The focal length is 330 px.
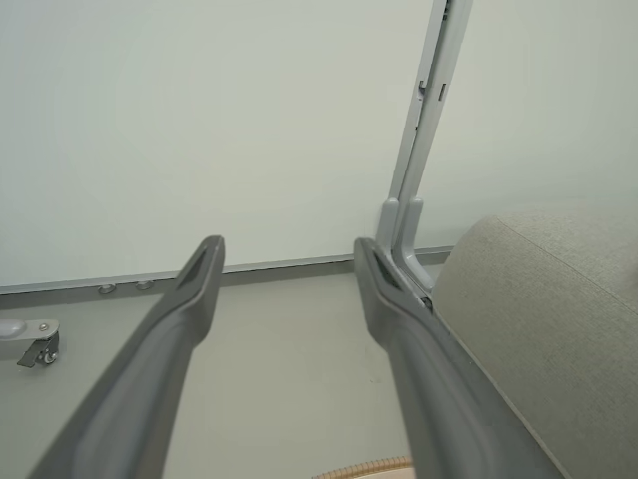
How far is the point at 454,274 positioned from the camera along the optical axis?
0.623 meters

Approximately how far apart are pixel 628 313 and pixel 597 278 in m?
0.054

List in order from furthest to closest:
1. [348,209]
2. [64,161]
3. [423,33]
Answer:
[348,209] → [423,33] → [64,161]

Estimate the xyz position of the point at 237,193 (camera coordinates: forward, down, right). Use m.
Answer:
(0.666, -0.097, -0.169)

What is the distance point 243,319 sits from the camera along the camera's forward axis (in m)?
0.728

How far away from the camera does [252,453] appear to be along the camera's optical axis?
50.6 cm

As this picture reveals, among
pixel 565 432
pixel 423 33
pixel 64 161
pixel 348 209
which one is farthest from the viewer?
pixel 348 209

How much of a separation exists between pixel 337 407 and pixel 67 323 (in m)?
0.585

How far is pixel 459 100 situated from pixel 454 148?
111 millimetres

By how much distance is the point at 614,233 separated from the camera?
19.77 inches

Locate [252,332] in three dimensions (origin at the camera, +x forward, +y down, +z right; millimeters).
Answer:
(703, 202, -145)

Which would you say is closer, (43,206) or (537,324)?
(537,324)

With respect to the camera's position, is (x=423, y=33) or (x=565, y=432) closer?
(x=565, y=432)

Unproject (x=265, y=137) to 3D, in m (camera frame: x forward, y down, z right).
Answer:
(0.626, -0.200, -0.104)

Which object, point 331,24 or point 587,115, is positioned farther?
point 587,115

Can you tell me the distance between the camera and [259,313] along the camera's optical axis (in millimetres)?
753

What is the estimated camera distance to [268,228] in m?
0.740

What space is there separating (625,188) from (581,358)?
3.286 ft

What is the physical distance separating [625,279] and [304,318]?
54.4cm

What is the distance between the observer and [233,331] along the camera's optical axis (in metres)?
0.698

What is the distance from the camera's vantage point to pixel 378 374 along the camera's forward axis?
26.16 inches

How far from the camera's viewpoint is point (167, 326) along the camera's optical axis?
0.072 meters

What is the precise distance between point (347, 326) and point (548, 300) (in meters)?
0.396
